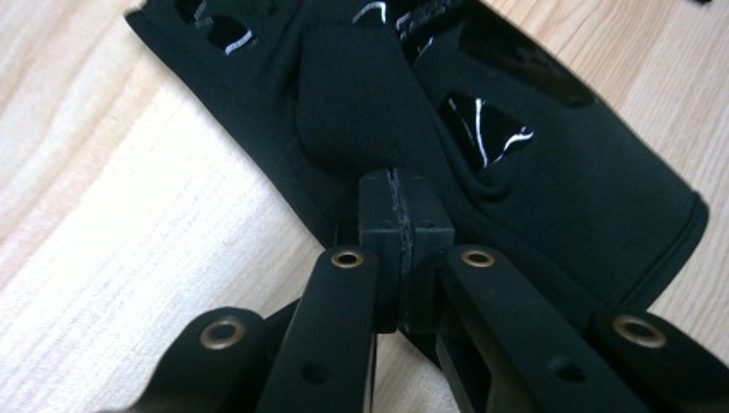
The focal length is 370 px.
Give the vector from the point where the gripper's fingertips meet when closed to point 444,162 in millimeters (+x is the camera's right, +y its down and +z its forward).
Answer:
(14, -15, 1)

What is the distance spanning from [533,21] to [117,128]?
0.15 metres

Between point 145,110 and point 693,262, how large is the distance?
187 millimetres

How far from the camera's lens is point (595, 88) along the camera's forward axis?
0.14 meters

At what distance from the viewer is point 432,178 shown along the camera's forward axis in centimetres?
11.0

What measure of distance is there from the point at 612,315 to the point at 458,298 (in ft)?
0.08

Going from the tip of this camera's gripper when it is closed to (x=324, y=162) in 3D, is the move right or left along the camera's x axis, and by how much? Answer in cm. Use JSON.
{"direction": "left", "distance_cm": 2.2}

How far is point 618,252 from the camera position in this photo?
10.5 cm

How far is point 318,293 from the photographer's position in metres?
0.07

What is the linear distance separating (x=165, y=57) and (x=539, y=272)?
0.455ft

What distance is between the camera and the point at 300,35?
128 mm

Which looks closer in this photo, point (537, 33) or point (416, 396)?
point (416, 396)

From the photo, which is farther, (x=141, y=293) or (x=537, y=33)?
(x=537, y=33)

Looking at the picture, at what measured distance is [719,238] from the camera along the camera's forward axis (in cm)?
12.7

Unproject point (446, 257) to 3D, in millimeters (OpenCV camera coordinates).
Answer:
(17, 10, 77)

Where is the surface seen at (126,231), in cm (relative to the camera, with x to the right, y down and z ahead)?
(-7.4, 0.8, 11.5)

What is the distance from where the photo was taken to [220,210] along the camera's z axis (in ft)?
0.39

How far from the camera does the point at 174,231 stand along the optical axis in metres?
0.12

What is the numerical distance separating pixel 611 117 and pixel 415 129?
6.9 centimetres

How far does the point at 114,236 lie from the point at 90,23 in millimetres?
81

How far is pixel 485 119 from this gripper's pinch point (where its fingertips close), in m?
0.04

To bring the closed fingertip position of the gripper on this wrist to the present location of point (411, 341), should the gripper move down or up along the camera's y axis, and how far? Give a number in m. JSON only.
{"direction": "down", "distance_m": 0.038}

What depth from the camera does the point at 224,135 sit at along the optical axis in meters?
0.12

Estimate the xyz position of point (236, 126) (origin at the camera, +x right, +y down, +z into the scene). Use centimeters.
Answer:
(-4.2, -2.6, 12.1)
